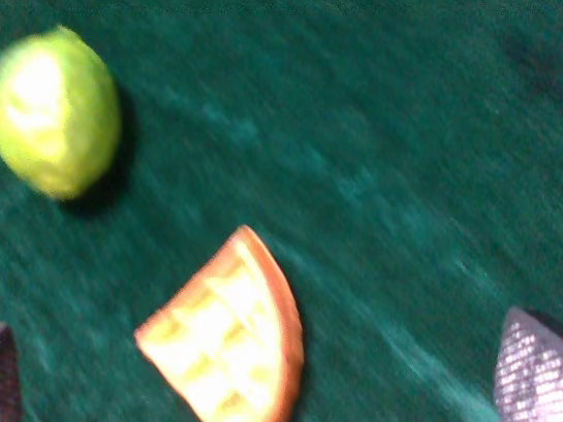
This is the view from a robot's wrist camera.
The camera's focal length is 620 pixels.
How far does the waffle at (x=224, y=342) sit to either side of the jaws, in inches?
Close to 0.4 in to the left.

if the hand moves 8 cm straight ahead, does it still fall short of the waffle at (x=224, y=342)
yes

